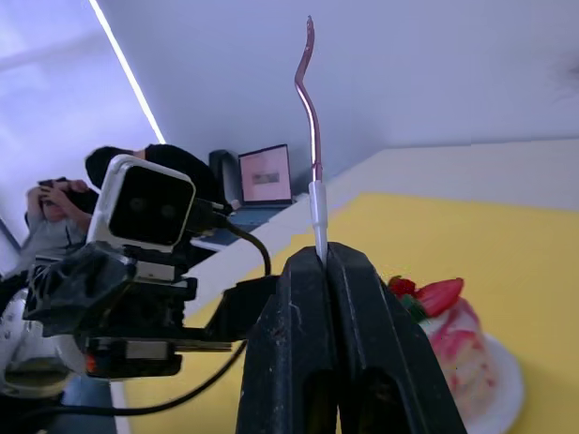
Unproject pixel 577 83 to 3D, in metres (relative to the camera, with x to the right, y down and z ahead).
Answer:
(0.470, -0.217, 0.580)

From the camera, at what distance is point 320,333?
0.202 feet

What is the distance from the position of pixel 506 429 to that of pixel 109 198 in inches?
11.10

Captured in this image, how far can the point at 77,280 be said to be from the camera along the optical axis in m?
0.152

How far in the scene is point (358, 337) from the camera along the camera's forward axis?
0.061 m

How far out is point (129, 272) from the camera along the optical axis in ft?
0.429

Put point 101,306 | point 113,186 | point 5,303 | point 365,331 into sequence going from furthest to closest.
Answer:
point 5,303 > point 113,186 > point 101,306 > point 365,331

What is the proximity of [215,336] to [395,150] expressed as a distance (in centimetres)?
84.2

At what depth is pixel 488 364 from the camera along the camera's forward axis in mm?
242

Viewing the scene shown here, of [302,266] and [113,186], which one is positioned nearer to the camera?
[302,266]

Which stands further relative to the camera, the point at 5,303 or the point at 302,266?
the point at 5,303

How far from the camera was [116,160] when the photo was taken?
210 millimetres

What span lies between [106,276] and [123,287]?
12 mm

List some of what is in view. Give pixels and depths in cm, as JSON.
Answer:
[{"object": "cake", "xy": [449, 346], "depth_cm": 22.5}]

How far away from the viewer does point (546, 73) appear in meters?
0.609

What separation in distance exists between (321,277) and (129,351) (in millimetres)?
138

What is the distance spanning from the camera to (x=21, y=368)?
0.240m

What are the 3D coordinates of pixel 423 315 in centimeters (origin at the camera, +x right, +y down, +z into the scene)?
(8.7, 6.4, 23.4)
